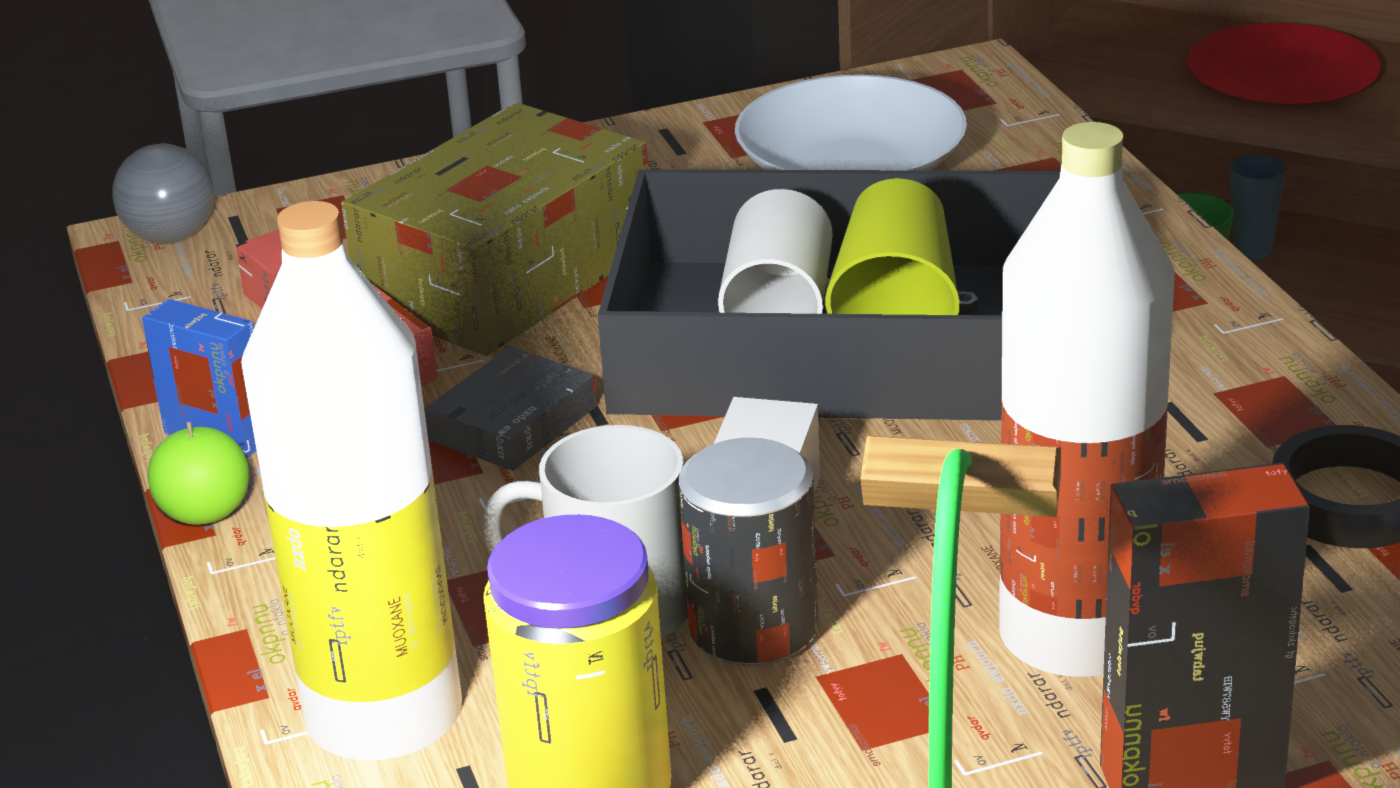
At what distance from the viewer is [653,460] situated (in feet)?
4.869

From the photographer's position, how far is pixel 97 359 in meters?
3.549

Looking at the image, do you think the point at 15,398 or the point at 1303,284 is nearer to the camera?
the point at 1303,284

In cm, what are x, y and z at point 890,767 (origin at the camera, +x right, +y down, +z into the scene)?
(10.1, 19.8, 136.8)

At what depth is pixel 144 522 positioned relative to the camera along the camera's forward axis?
10.524 feet

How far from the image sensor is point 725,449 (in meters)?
1.436

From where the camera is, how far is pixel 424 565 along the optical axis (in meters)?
1.353

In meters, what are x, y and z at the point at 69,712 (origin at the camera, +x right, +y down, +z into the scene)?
(-0.708, 0.358, 2.896)

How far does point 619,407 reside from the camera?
1673 millimetres

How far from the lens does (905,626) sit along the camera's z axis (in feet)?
4.825

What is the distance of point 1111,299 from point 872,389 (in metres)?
0.361

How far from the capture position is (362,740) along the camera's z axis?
138.9 centimetres

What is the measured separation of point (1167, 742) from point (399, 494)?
41.0cm

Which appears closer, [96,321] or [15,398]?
[96,321]

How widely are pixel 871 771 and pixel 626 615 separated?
0.604ft

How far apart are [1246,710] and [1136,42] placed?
186.5cm

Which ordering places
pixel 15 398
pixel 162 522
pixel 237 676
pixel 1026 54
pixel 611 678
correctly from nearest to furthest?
1. pixel 611 678
2. pixel 237 676
3. pixel 162 522
4. pixel 1026 54
5. pixel 15 398
